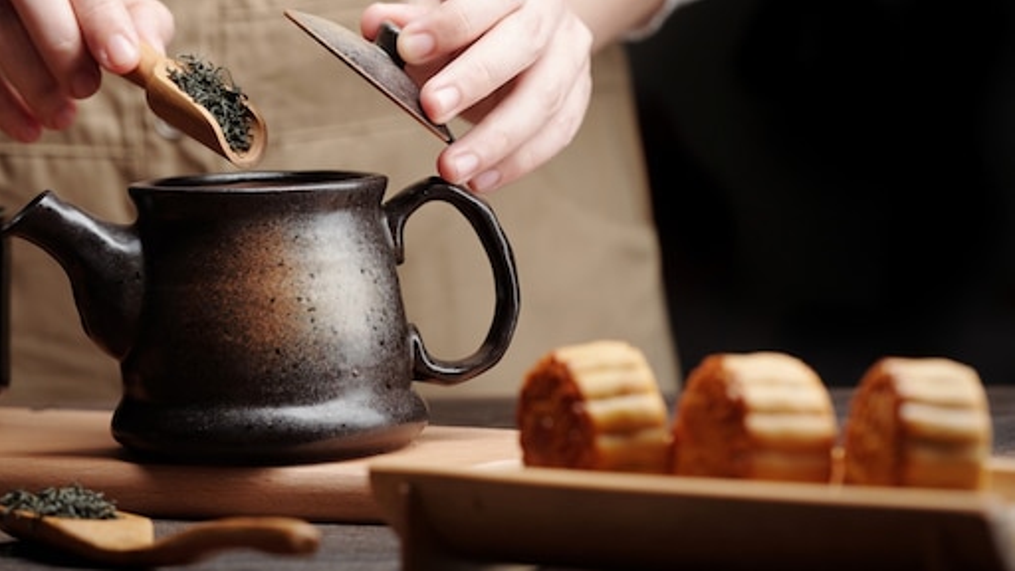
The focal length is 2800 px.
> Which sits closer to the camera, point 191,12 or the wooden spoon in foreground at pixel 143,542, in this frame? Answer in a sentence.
It looks like the wooden spoon in foreground at pixel 143,542 is nearer.
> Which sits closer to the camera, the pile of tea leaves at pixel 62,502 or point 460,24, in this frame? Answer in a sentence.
It looks like the pile of tea leaves at pixel 62,502 is nearer.
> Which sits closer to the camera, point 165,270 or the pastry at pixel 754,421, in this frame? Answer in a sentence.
It looks like the pastry at pixel 754,421 is nearer.
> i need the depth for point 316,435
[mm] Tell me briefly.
Looks like 1059 millimetres.
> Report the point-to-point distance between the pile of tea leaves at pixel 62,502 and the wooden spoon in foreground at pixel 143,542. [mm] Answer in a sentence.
It comes to 45 millimetres.
